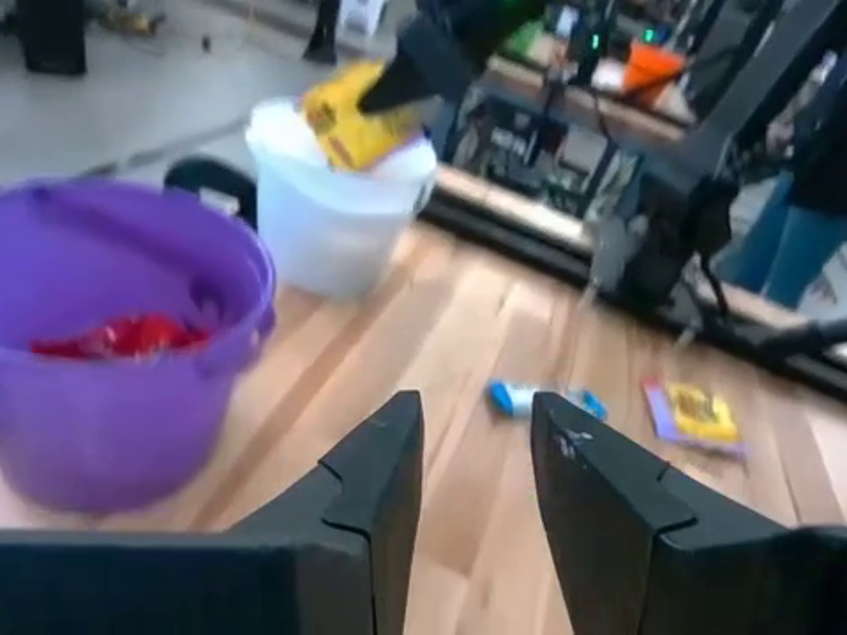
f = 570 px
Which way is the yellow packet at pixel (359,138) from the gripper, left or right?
Left!
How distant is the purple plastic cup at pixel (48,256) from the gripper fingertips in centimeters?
roughly 28.7 cm
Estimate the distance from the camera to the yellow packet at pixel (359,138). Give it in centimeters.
It's 43.8 cm away.
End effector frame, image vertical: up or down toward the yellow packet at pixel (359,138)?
Head up to aim at the yellow packet at pixel (359,138).
